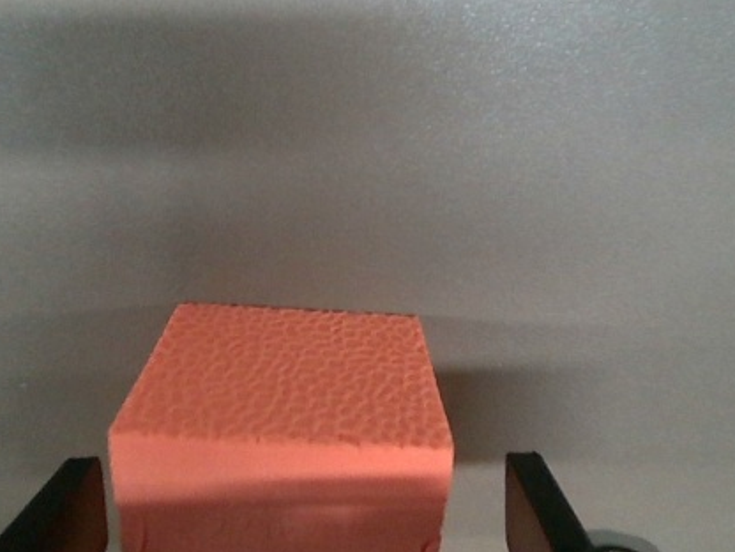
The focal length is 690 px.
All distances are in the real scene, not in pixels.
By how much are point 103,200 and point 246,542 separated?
7.7 cm

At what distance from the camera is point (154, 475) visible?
12.2 centimetres

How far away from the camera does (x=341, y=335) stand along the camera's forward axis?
0.15 m

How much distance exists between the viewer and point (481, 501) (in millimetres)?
178

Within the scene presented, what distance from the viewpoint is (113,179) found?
147 millimetres

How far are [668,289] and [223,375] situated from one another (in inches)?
4.02

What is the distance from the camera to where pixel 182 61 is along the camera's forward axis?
139 mm

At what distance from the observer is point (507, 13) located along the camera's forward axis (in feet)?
0.46

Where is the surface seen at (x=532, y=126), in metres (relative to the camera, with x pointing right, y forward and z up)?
(0.036, 0.146, 0.032)

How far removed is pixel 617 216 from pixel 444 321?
4.5 cm

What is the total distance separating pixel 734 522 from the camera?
0.594ft

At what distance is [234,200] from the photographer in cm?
14.9

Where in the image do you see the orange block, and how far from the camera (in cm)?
(281, 490), 12.4 cm

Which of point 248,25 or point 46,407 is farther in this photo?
point 46,407

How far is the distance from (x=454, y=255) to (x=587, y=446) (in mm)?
60

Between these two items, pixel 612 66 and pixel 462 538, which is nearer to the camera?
pixel 612 66

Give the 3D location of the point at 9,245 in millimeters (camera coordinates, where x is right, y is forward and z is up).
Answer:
(-80, 151, 7)
